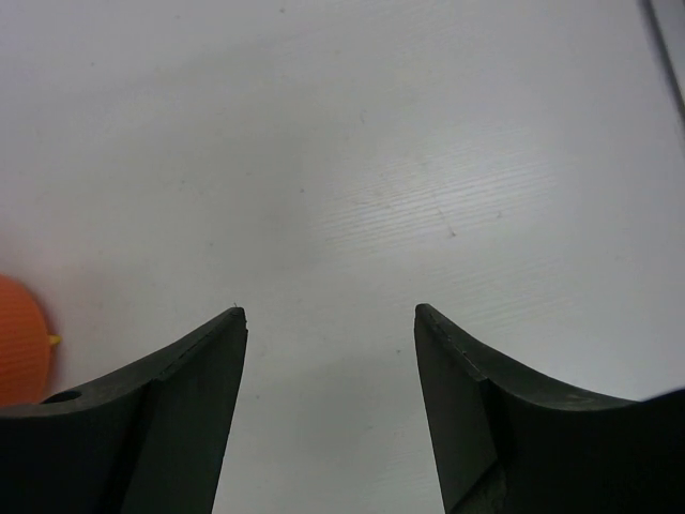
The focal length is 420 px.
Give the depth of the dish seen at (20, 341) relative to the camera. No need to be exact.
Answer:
12 inches or so.
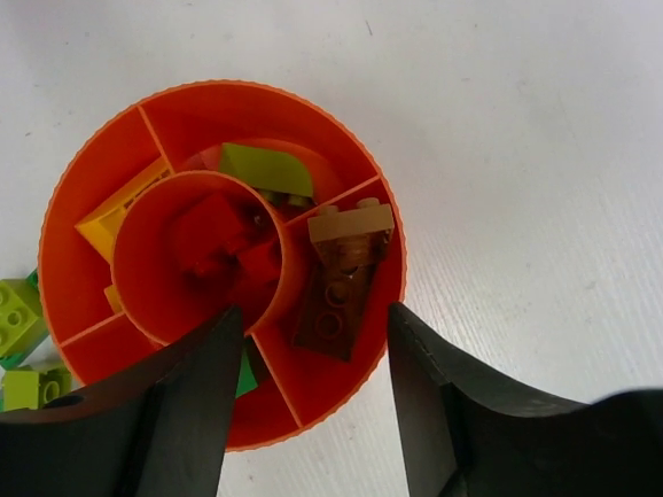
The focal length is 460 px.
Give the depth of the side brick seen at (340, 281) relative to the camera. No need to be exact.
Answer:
8 inches or so.
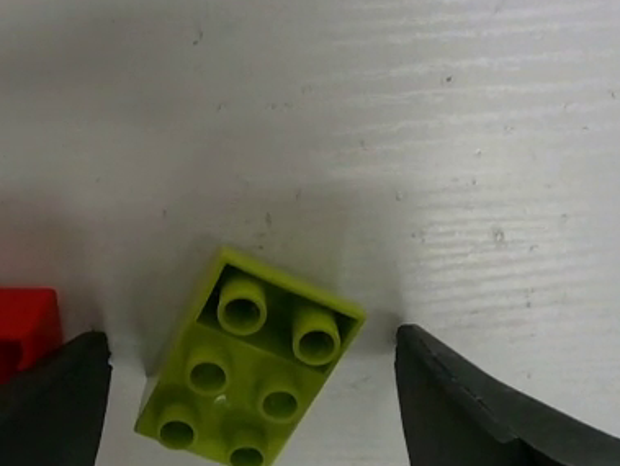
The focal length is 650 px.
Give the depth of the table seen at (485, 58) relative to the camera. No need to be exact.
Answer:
5 inches or so.
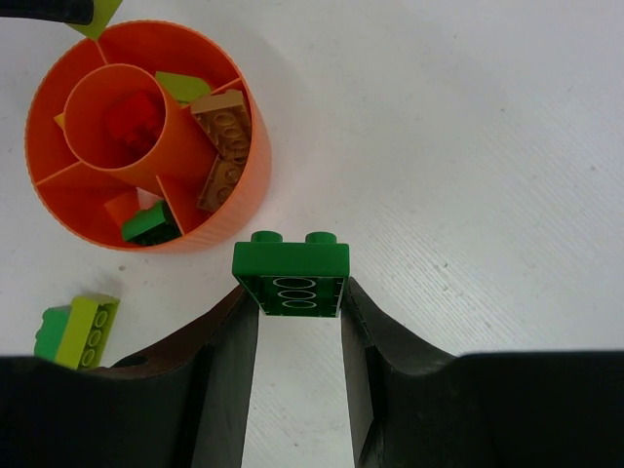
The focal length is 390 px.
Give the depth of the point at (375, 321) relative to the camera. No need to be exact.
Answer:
4 inches or so.
